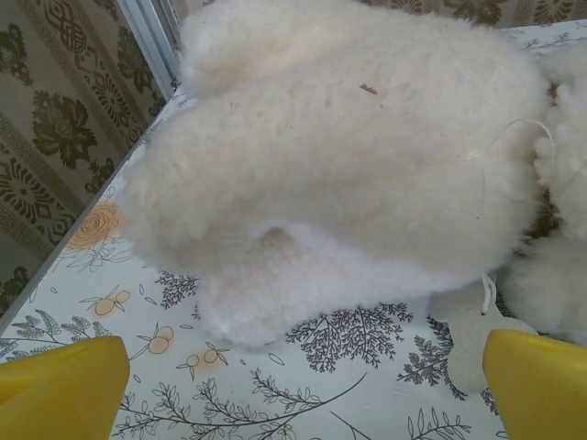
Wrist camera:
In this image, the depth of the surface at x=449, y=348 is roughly 16 centimeters.
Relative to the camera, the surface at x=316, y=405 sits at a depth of 15 centimeters.
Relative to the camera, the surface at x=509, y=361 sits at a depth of 8 centimeters.
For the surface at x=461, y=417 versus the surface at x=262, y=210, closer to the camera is the surface at x=262, y=210.
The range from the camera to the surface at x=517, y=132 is 10 centimeters.
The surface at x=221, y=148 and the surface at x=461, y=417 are 14 centimeters apart.
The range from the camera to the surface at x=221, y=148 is 10 centimeters.
